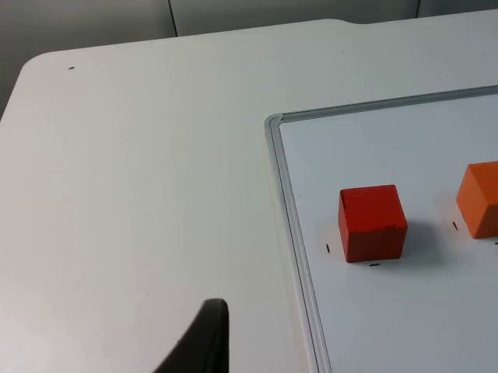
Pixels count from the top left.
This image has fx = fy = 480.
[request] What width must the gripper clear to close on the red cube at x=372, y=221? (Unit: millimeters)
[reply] 61 mm or so.
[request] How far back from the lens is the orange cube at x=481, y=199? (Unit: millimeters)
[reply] It's roughly 427 mm from the lens.
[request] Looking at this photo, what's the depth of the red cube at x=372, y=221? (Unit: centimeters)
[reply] Close to 41.2 cm.
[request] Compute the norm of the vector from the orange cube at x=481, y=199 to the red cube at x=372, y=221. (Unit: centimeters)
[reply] Around 10.3 cm.
